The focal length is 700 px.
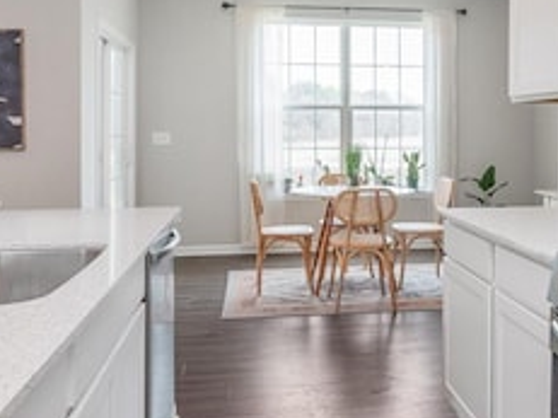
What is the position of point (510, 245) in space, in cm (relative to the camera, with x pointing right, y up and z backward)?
(70, -11, -207)

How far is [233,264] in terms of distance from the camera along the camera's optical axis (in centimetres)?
619

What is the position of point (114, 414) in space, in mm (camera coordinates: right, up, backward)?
(-382, -484, -1859)

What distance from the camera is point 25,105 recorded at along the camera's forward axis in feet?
13.7

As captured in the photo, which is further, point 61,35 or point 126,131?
point 126,131

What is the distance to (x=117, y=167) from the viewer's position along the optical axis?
5.74 metres

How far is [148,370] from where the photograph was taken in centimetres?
244

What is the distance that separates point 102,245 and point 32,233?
392 mm

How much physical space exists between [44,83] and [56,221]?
5.24 feet

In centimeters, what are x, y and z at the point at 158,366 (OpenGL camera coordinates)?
(-39, -52, -257)

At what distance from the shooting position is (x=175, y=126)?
648cm

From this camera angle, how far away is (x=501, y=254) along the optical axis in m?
2.19

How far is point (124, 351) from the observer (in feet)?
6.53

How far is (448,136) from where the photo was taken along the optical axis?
21.4ft

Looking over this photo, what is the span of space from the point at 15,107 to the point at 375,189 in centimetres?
220

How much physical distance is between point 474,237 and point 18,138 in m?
2.79

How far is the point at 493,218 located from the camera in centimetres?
253

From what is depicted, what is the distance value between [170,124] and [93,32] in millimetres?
2054

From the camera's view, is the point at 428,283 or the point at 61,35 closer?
the point at 61,35

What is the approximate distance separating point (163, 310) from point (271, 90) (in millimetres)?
4055
